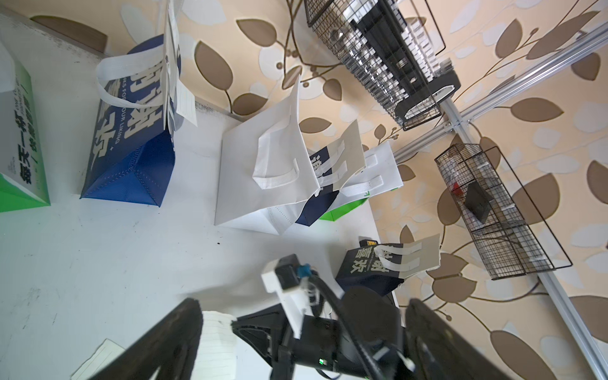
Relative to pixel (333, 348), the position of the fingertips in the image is higher.
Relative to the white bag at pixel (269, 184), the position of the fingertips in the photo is lower.
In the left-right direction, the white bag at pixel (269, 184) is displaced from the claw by 6.2 centimeters to the left.
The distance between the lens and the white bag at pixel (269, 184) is 39.3 centimeters.
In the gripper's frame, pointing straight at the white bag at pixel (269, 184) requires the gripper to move down.
